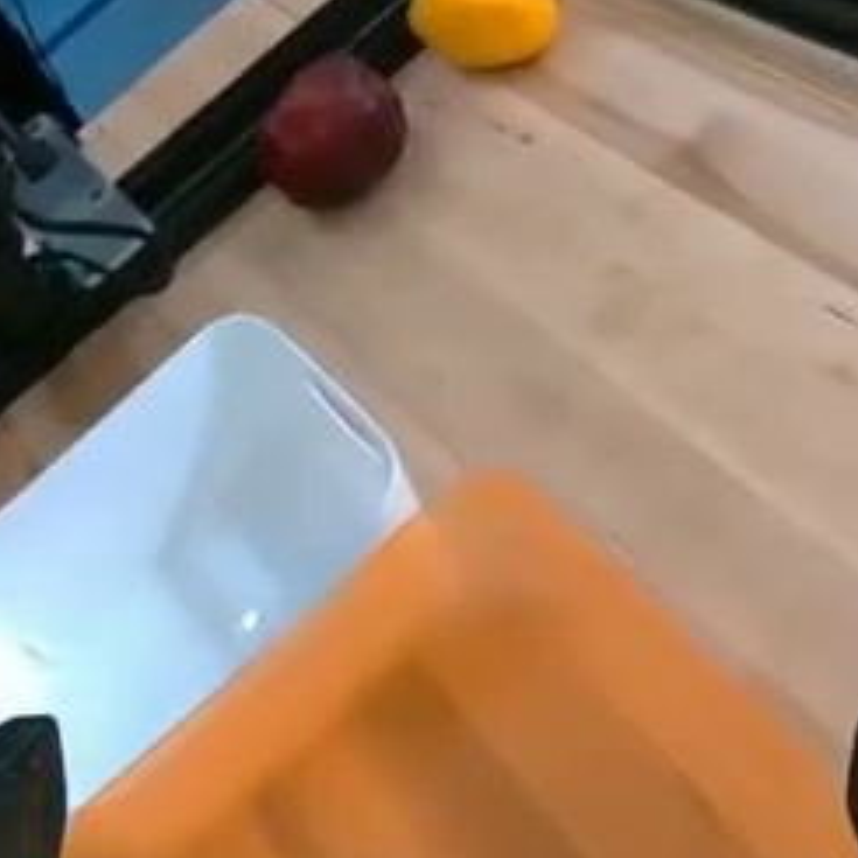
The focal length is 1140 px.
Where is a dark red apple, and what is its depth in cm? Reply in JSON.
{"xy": [334, 131], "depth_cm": 55.8}
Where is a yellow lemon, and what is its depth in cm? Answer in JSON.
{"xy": [481, 5], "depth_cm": 56.7}
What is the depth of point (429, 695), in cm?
43.1
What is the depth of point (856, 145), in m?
0.477
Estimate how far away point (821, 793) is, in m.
0.357
